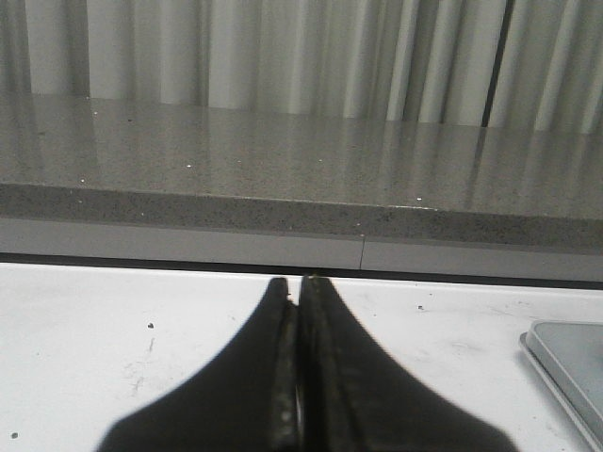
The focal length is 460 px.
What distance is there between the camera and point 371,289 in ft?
1.751

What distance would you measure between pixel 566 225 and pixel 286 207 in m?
0.323

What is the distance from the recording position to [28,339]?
0.408m

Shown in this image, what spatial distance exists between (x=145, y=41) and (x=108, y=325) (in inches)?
31.10

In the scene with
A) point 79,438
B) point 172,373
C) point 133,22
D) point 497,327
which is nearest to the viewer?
point 79,438

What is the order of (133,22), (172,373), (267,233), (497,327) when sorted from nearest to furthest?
(172,373)
(497,327)
(267,233)
(133,22)

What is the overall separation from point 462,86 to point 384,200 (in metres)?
0.708

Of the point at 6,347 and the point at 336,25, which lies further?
the point at 336,25

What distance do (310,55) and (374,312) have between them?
2.447ft

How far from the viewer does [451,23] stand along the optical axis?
1.062 meters

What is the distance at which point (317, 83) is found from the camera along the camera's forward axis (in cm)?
111.8

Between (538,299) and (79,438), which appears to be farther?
(538,299)

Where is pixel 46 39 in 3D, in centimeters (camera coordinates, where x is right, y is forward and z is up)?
(-55.6, 101.4, 36.1)

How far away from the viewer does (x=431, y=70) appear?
1099mm

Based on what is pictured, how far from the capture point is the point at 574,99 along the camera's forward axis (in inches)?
45.13

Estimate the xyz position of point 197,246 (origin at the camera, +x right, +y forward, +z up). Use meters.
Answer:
(-0.123, 0.544, -0.049)

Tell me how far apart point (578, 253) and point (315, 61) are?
2.384ft

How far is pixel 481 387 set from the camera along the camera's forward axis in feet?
1.292

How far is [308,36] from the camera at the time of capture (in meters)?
1.049

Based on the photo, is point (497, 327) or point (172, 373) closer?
point (172, 373)

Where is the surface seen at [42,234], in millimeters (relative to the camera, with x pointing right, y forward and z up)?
(-295, 530, -34)

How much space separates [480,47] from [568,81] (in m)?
0.243

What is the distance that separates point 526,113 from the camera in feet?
3.780
